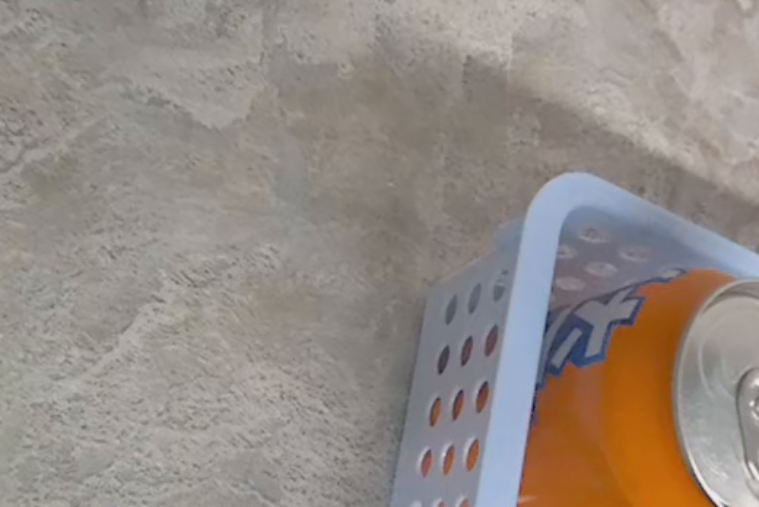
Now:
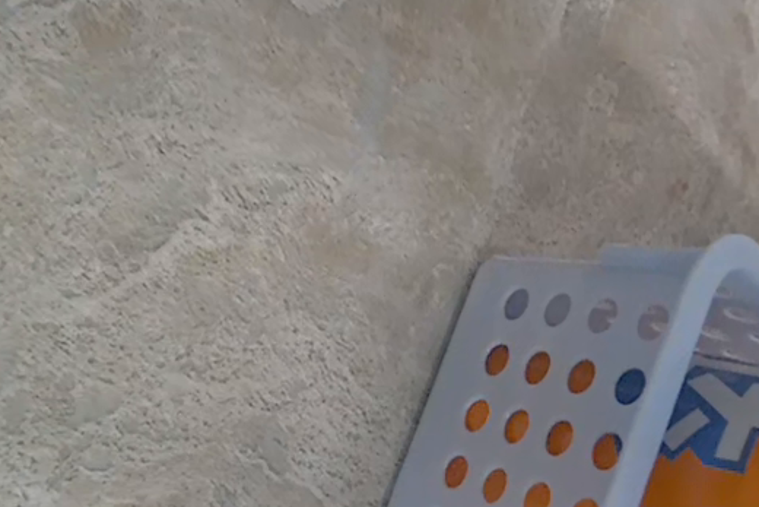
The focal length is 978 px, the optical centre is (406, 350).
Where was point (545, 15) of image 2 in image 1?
[443, 79]
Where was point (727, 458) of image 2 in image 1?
[593, 355]
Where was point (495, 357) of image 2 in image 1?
[442, 359]
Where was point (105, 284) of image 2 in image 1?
[85, 366]
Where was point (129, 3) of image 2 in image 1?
[66, 155]
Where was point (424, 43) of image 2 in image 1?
[330, 127]
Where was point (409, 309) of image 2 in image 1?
[370, 344]
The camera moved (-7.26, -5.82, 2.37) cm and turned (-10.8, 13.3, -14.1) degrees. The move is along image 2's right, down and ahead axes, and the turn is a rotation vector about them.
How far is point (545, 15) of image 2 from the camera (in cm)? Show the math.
In image 1: (443, 79)
Lens distortion: small, but non-square pixels can throw off triangulation
Depth ≈ 28.0 cm
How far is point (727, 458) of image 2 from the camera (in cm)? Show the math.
In image 1: (593, 355)
Lens distortion: small
Corrected for the turn = (593, 355) rotated by (10.8, -13.3, 14.1) degrees = (382, 189)
Parallax in x = 382 - 727 = -345 px
Pixels from centre = 382 - 406 = -24 px
Depth = (focal length * move right - pixels from centre * move ahead) / parallax = (978 * (-7.26) - (-24) * 2.37) / (-345) = (-7100.28 - (-56.88)) / (-345) = -7043.4 / (-345) = 20.4 cm
